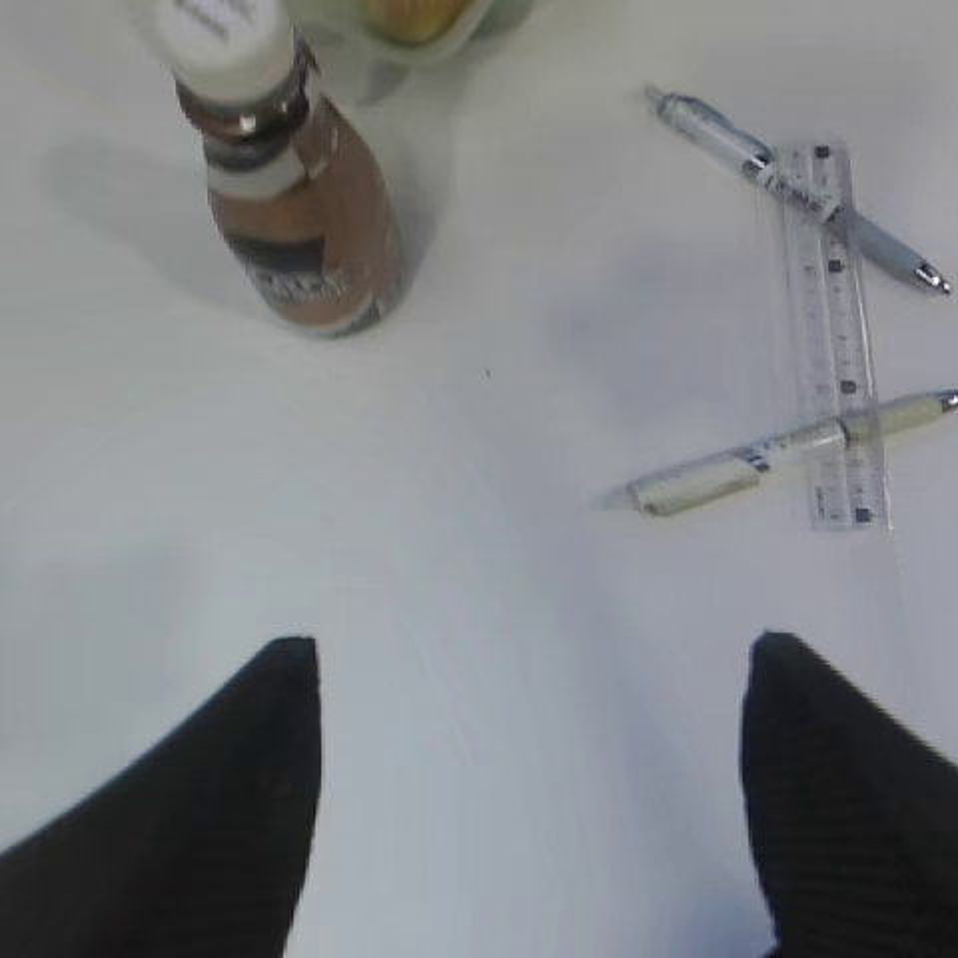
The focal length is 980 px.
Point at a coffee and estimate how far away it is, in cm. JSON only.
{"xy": [292, 198], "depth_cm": 29.1}
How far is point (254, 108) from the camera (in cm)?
25.5
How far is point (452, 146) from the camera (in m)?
0.41
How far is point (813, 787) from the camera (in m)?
0.10
